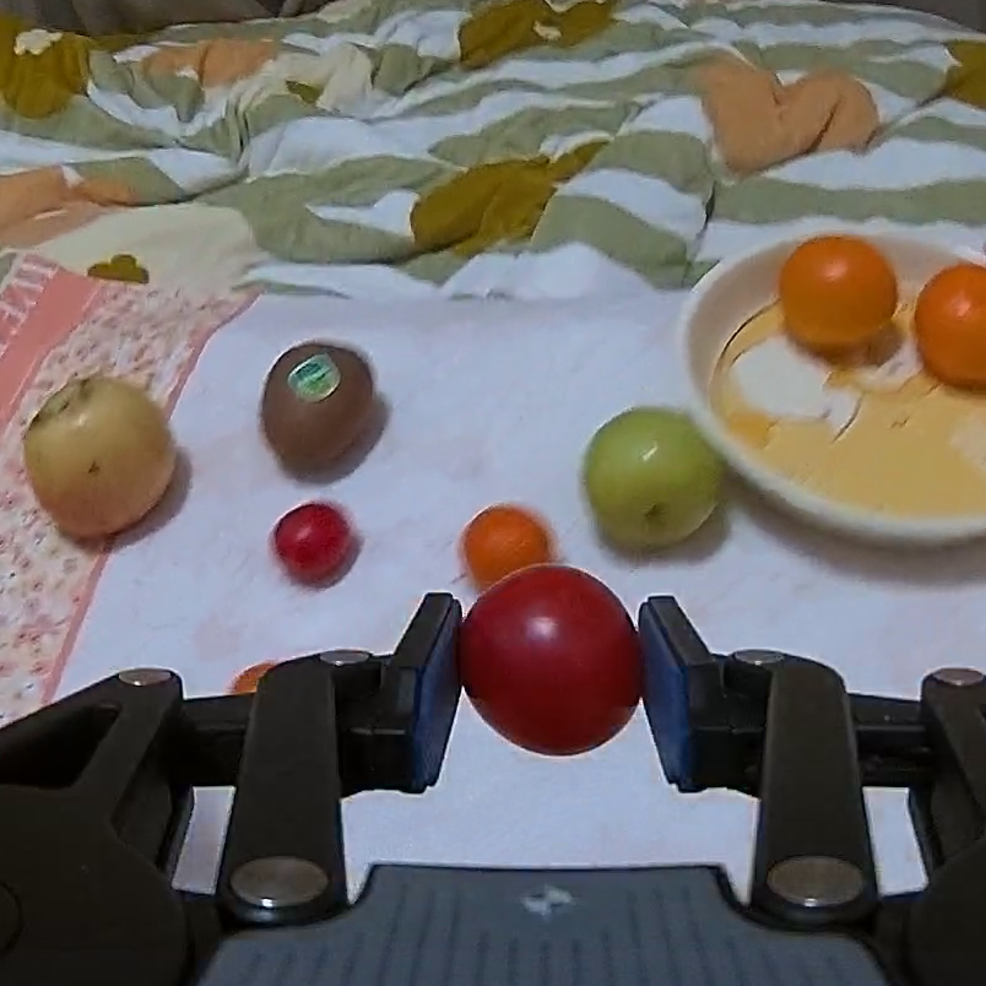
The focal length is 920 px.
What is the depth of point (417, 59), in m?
1.150
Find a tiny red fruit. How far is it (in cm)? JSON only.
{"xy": [314, 542], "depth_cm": 35.5}
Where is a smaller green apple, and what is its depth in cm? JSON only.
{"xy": [651, 477], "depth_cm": 34.0}
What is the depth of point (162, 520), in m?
0.394
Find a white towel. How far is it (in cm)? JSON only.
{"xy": [839, 628], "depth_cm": 32.6}
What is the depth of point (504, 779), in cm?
29.6
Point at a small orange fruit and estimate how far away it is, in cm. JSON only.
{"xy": [508, 542], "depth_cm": 33.8}
